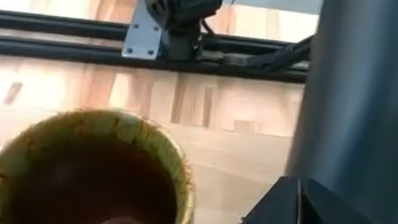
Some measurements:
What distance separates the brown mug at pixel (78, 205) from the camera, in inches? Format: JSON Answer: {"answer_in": 9.8}
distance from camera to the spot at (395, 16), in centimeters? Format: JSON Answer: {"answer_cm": 13.1}
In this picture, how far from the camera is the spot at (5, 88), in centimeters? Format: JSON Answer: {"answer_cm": 55.3}
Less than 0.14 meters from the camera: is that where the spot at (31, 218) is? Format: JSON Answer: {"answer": false}
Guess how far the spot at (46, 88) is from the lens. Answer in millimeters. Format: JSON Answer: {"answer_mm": 557}
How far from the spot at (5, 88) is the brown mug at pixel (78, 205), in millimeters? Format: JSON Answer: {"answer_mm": 366}
